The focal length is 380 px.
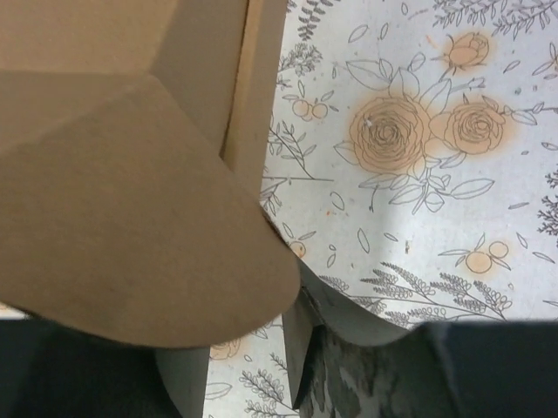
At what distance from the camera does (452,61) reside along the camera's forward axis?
0.654 feet

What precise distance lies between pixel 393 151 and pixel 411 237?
0.04 m

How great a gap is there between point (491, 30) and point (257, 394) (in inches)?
8.81

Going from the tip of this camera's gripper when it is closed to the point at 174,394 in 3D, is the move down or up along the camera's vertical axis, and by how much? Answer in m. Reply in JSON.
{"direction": "down", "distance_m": 0.017}

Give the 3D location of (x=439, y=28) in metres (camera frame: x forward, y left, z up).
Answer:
(0.201, -0.083, 0.093)

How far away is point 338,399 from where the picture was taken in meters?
0.06

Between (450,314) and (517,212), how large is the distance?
0.06m

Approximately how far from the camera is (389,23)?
0.20 meters

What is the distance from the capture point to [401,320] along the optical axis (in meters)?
0.20

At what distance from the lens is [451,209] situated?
7.68 inches

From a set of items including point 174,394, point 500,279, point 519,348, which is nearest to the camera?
point 519,348

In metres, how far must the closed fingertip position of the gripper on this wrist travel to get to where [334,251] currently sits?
0.07

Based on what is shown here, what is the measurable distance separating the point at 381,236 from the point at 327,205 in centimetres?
3.2

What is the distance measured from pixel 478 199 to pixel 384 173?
0.152ft

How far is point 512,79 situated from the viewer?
19.5cm

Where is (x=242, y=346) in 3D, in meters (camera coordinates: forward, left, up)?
(0.205, 0.020, -0.075)

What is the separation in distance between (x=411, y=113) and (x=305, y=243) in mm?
87

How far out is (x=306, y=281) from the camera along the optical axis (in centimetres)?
11.0

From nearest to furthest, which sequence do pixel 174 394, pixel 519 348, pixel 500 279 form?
pixel 519 348
pixel 174 394
pixel 500 279

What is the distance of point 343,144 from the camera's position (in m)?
0.20

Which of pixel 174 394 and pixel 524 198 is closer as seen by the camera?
pixel 174 394

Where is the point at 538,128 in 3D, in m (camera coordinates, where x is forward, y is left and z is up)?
(0.192, -0.125, 0.039)

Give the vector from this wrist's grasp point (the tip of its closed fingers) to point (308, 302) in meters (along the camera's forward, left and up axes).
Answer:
(-0.055, -0.020, -0.003)

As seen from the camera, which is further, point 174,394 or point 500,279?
point 500,279

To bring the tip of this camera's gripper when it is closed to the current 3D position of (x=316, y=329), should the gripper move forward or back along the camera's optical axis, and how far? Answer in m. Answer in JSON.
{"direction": "back", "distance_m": 0.073}

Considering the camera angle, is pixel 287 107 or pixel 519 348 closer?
pixel 519 348

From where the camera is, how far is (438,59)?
0.20 meters
